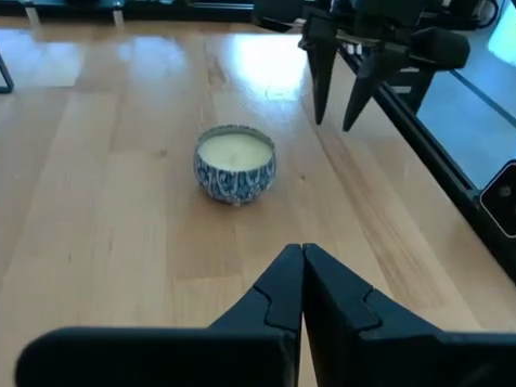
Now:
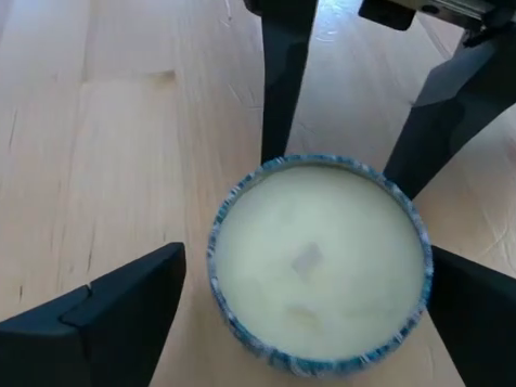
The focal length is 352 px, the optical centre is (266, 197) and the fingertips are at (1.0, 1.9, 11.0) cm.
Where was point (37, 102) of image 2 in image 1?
[80, 162]
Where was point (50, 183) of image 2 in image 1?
[86, 204]
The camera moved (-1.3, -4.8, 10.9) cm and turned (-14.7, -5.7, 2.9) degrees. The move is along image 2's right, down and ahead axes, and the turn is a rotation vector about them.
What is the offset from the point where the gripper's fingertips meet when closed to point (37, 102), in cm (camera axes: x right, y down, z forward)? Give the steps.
In image 1: (80, 162)
Lens distortion: small
Without the rotation = (80, 162) rotated by (14.7, 5.7, -2.9) degrees = (110, 79)
Disparity in x = 110 - 37 = 73 px
Pixels from centre = 110 - 266 = -156 px
Depth = (focal length * move right - pixels from centre * move ahead) / disparity = (352 * (-1.3) - (-156) * 10.9) / 73 = (-457.6 - (-1700.4)) / 73 = 1242.8 / 73 = 17.0 cm
Right of the camera: about -11.2 cm
Down from the camera: about -4.7 cm
From the fingertips = (right, down, depth) - fingertips = (-11.2, -4.7, 17.0) - (1.0, 1.9, 11.0) = (-12.2, -6.6, 6.0) cm
Between the fingers? no
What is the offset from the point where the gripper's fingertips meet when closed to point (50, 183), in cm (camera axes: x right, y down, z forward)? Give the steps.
In image 1: (86, 204)
Lens distortion: small
Without the rotation = (86, 204) rotated by (14.7, 5.7, -2.9) degrees = (123, 122)
Disparity in x = 123 - 50 = 73 px
Pixels from centre = 123 - 266 = -143 px
Depth = (focal length * move right - pixels from centre * move ahead) / disparity = (352 * (-1.3) - (-143) * 10.9) / 73 = (-457.6 - (-1558.7)) / 73 = 1101.1 / 73 = 15.1 cm
Right of the camera = (x - centre x) * depth / focal length = (50 - 266) * 15.1 / 352 = -9.3 cm
Down from the camera = (y - centre y) * depth / focal length = (183 - 197) * 15.1 / 352 = -0.6 cm
From the fingertips = (right, down, depth) - fingertips = (-9.3, -0.6, 15.1) - (1.0, 1.9, 11.0) = (-10.3, -2.5, 4.1) cm
Between the fingers? no
